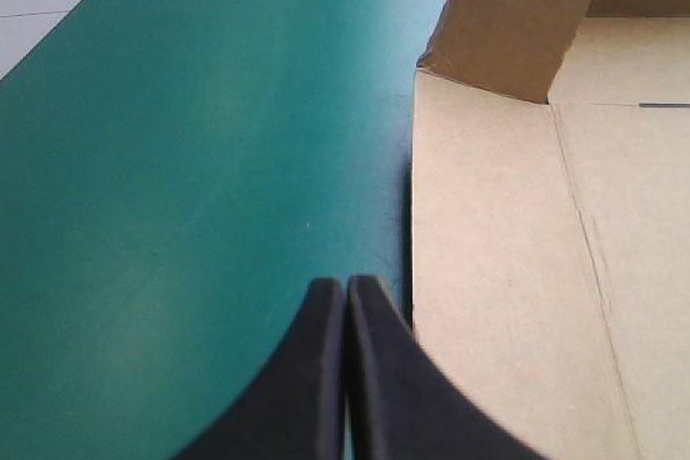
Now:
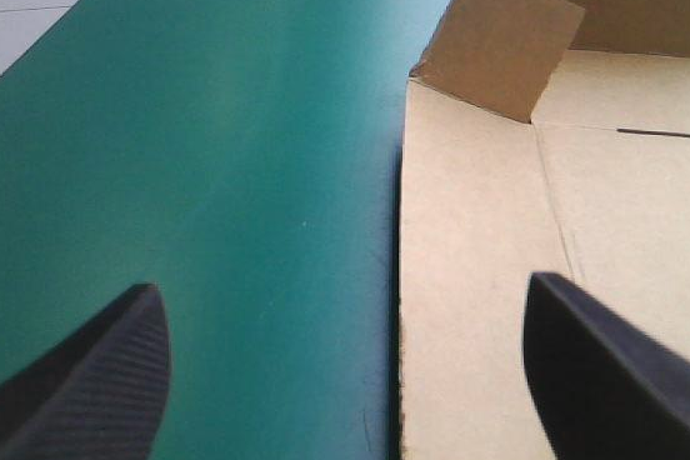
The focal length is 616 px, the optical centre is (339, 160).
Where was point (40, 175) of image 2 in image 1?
[38, 180]
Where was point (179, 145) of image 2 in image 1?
[179, 147]
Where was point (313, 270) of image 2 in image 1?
[319, 272]
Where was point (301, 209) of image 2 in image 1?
[306, 210]
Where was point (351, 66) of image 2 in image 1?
[354, 65]
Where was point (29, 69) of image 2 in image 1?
[25, 74]
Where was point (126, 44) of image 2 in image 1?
[124, 47]
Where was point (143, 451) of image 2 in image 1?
on the gripper
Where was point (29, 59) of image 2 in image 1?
[25, 64]
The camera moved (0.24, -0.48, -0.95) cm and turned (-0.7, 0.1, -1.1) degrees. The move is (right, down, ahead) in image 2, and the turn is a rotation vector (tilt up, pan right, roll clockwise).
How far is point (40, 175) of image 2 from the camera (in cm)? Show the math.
Match in image 1: (38, 180)
Lens distortion: small
Without the rotation = (38, 180) rotated by (0.7, -0.1, 1.1) degrees = (36, 167)
Disparity in y = 167 - 175 = -8 px, too small to triangulate
Depth by eye ≈ 36.8 cm
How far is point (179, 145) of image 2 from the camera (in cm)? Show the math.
Match in image 1: (179, 147)
Lens distortion: small
Without the rotation = (179, 147) rotated by (0.7, -0.1, 1.1) degrees = (178, 136)
Disparity in y = 136 - 145 = -9 px, too small to triangulate
Depth by eye ≈ 39.5 cm
